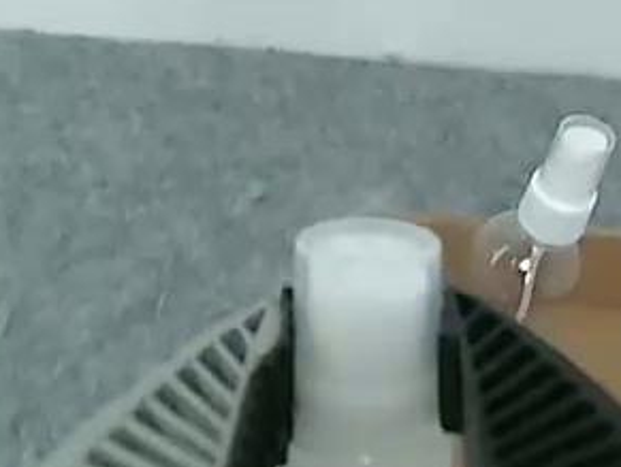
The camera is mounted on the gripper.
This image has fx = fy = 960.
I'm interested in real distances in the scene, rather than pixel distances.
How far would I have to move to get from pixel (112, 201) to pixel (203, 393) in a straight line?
297 millimeters

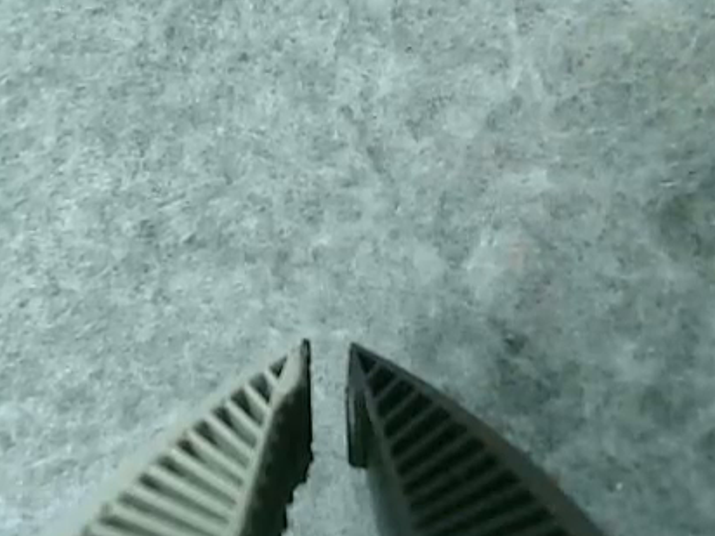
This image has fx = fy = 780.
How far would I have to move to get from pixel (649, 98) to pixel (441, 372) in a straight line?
67 millimeters

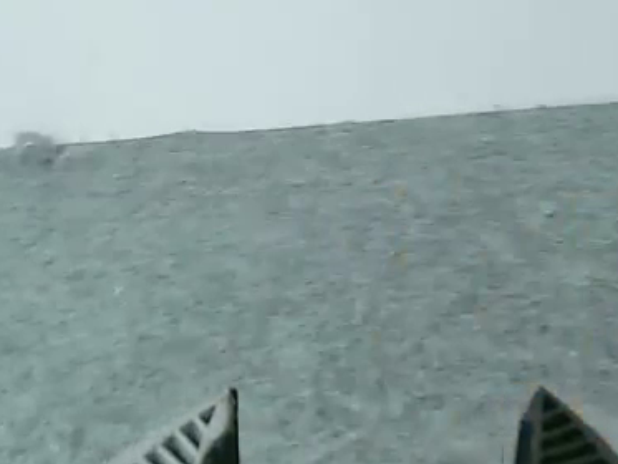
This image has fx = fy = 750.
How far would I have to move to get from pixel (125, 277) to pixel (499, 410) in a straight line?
177 millimeters

